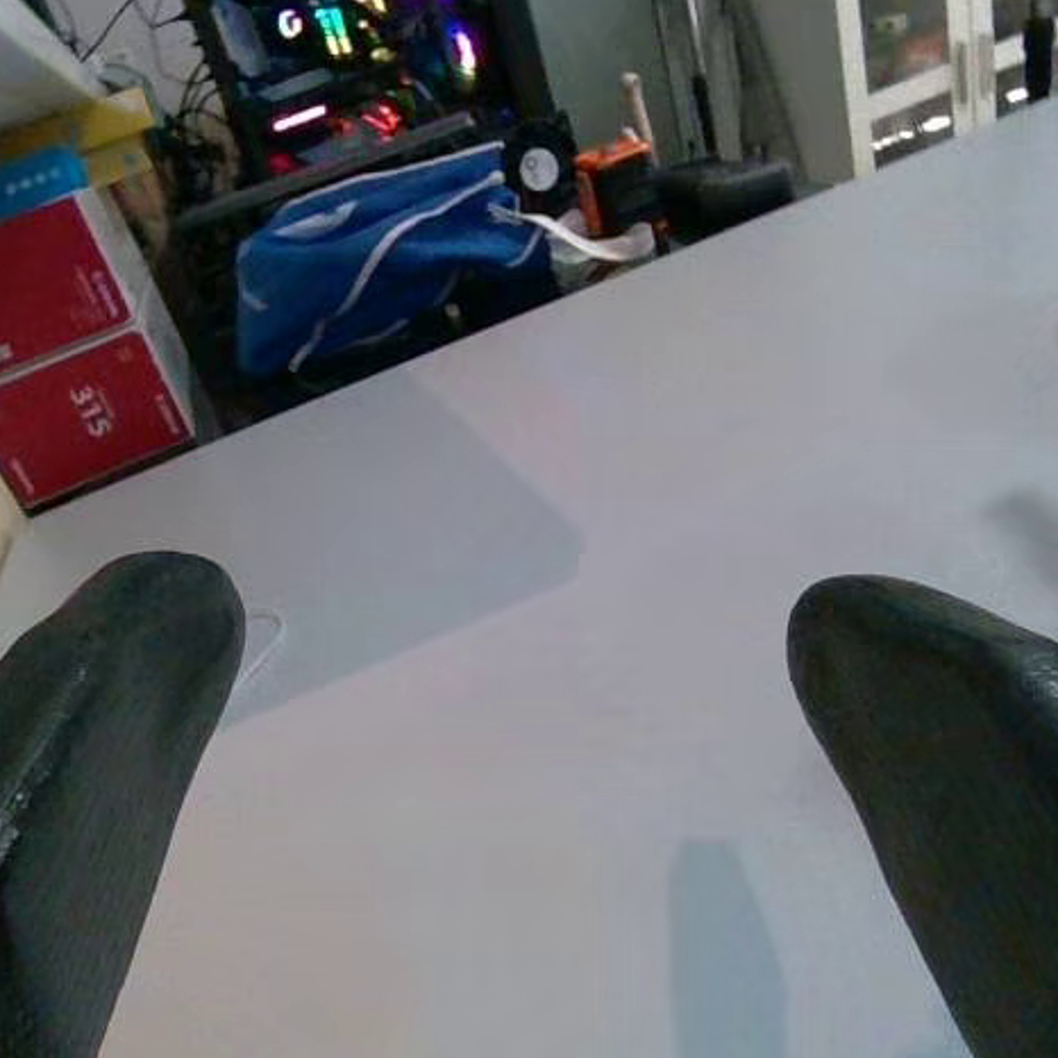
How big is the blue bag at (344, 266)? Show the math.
True span ~ 27.1 cm
Edge pixels: (239, 305), (516, 204)
Span in pixels = sqrt((516 - 239)**2 + (305 - 204)**2) = 295 px
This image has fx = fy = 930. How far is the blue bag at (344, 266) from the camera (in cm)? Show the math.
Depth = focal length * true span / span in pixels = 930 * 27.1 / 295 = 85.4 cm
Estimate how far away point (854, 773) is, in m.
0.092
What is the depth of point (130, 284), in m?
0.771
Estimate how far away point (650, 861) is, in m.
0.257
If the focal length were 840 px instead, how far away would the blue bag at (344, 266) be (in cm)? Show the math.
Depth = focal length * true span / span in pixels = 840 * 27.1 / 295 = 77.2 cm
